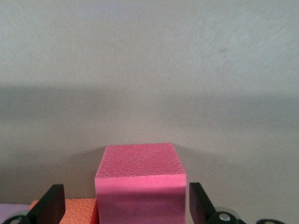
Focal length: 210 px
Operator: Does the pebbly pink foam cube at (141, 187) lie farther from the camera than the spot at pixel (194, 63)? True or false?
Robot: false
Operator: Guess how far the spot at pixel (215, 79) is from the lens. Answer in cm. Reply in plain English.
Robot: From the lens, the spot at pixel (215, 79) is about 18.8 centimeters away.
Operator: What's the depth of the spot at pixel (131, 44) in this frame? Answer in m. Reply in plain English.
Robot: In this image, the depth of the spot at pixel (131, 44) is roughly 0.177 meters.
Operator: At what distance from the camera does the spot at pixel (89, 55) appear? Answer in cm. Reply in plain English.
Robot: From the viewpoint of this photo, the spot at pixel (89, 55) is 17.7 centimeters away.
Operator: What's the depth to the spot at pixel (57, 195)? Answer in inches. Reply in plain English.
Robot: The spot at pixel (57, 195) is at a depth of 5.3 inches.
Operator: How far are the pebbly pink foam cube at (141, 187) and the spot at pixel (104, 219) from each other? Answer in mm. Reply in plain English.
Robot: Between the pebbly pink foam cube at (141, 187) and the spot at pixel (104, 219), the distance is 32 millimeters.
